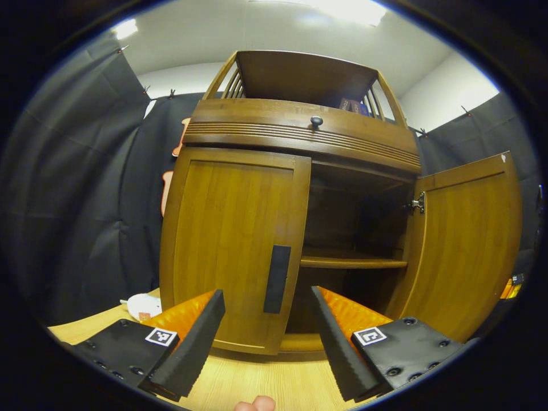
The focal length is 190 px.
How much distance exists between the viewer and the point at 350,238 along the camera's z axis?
69.4cm

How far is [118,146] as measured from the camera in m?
0.724

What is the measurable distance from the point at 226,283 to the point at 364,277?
478mm

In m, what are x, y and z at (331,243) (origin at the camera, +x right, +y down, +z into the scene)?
(0.231, 0.171, 0.692)

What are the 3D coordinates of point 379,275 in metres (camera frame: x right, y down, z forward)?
(0.322, 0.237, 0.446)

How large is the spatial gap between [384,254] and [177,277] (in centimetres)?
54.9

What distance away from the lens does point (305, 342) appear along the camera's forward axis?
0.370 m

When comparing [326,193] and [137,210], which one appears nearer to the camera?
[326,193]

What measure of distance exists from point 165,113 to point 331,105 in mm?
1043

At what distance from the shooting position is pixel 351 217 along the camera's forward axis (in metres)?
0.694

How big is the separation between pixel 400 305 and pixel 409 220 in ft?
0.785

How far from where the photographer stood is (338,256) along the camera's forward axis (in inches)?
17.70

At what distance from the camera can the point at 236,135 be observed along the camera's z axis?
36.0cm

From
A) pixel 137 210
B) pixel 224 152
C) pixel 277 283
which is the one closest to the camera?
pixel 277 283

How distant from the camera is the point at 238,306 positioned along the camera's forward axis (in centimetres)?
32.3

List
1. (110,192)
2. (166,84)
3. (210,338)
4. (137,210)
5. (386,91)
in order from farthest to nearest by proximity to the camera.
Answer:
(166,84), (137,210), (110,192), (386,91), (210,338)

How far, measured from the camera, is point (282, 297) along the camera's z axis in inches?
12.58

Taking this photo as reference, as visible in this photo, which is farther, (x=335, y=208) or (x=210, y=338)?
(x=335, y=208)

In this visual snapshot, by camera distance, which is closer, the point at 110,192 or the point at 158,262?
the point at 110,192

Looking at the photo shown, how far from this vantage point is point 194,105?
943 millimetres

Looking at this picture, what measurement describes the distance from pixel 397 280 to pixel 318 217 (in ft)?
1.314

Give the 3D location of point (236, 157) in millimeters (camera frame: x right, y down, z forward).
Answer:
(-77, -111, 356)

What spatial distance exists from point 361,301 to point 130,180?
4.337 feet
